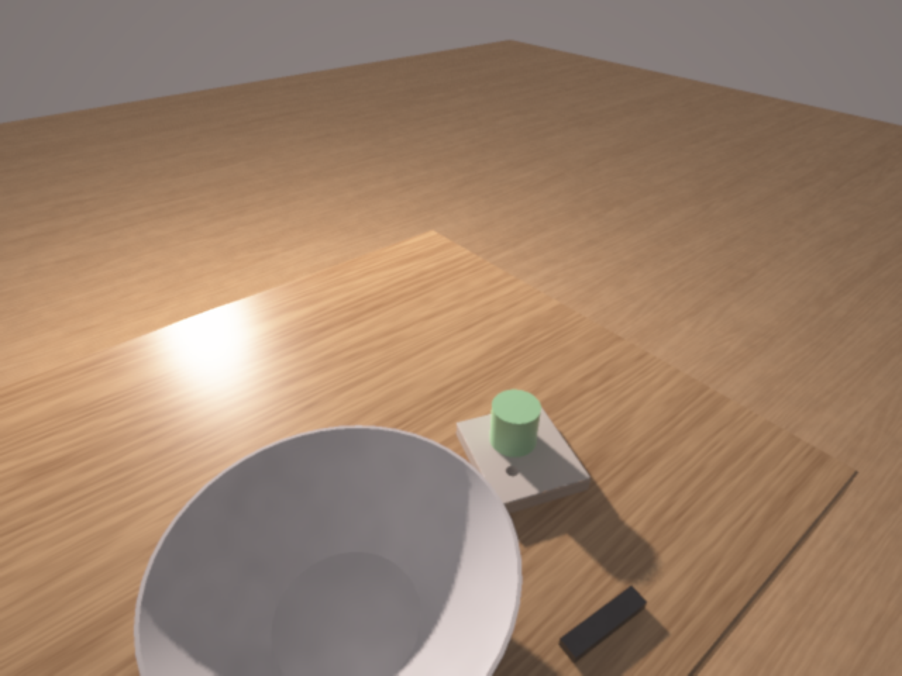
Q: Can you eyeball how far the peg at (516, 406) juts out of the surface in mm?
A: 36mm.
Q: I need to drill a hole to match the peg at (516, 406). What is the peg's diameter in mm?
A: 37mm.
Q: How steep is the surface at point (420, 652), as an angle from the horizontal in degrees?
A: 42 degrees.
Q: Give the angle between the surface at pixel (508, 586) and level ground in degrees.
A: 61 degrees.
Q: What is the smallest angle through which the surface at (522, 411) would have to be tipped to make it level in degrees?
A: 0 degrees.
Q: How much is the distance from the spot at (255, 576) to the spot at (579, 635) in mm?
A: 201mm.
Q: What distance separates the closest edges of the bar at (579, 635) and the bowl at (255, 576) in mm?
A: 54mm.
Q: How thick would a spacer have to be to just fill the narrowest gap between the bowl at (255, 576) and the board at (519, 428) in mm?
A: 46mm.
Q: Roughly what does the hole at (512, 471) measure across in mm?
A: 10mm.
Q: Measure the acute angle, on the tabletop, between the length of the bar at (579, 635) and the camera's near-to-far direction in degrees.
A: 56 degrees.
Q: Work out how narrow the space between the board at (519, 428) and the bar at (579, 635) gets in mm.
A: 80mm.
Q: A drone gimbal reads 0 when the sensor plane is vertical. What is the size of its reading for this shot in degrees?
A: 37 degrees.
